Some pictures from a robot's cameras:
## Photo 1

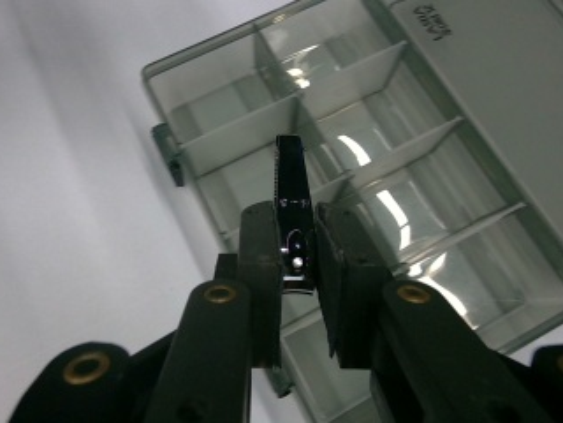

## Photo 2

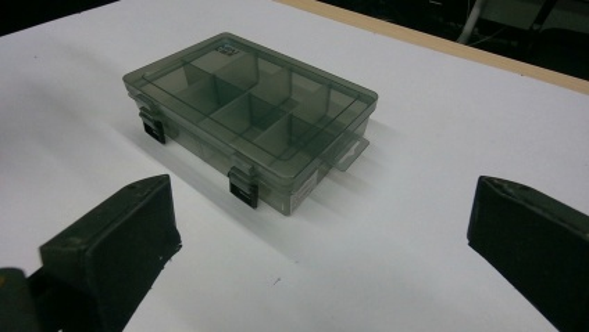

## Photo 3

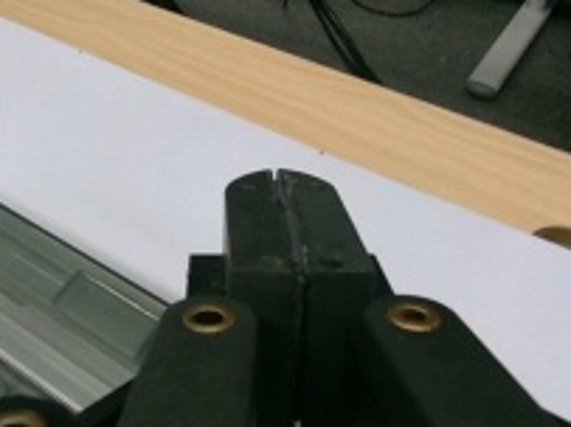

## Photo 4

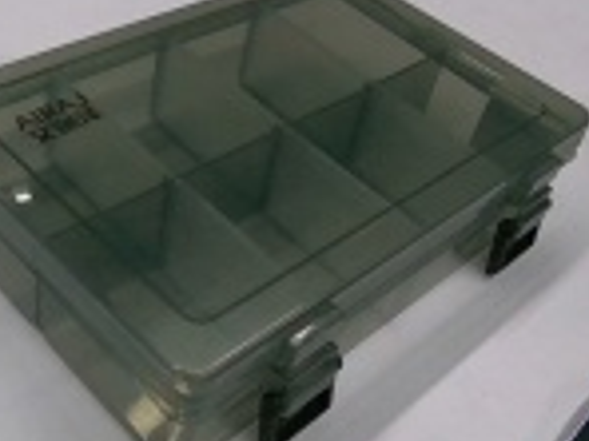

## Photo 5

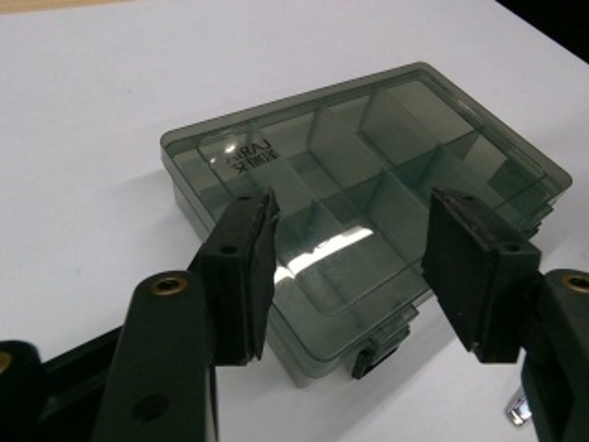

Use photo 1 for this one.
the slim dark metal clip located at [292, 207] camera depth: 9.7 centimetres
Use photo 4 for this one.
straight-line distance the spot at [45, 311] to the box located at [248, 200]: 8.6 centimetres
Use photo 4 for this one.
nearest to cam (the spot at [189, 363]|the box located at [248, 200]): the spot at [189, 363]
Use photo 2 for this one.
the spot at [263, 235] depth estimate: 22.8 centimetres
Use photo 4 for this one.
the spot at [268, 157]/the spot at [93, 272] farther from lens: the spot at [268, 157]
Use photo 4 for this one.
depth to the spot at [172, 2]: 41.1 centimetres
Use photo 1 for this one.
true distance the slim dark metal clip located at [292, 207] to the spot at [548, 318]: 14.1 centimetres
